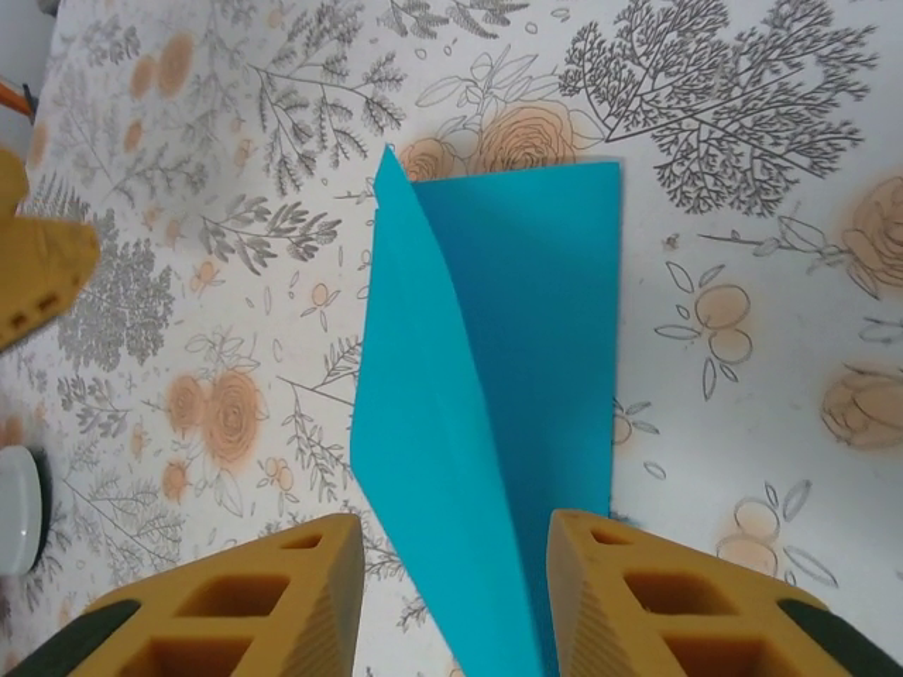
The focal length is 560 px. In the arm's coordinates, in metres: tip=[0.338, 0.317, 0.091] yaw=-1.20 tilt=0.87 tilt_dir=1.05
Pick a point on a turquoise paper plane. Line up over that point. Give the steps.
Turquoise paper plane: pixel (518, 339)
Spot straight below the gripper: (614, 499)
Gap right in the image ≈ -0.025 m
Gap up in the image ≈ 0.046 m
Image right, in the arm's axes = (cos(yaw), sin(yaw)) = (cos(-1.20), sin(-1.20)) = (0.362, -0.932)
Image up, in the arm's axes = (-sin(yaw), cos(yaw)) = (0.932, 0.362)
Move = gap right * image right + gap up * image up = -0.025 * (0.362, -0.932) + 0.046 * (0.932, 0.362) = (0.034, 0.040) m
Goal = tip + move = (0.338, 0.317) + (0.034, 0.040) = (0.372, 0.357) m
Distance to move = sqrt(0.034^2 + 0.040^2) = 0.052 m
Already lined up (within 0.02 m)? 0.052 >= 0.02, so no
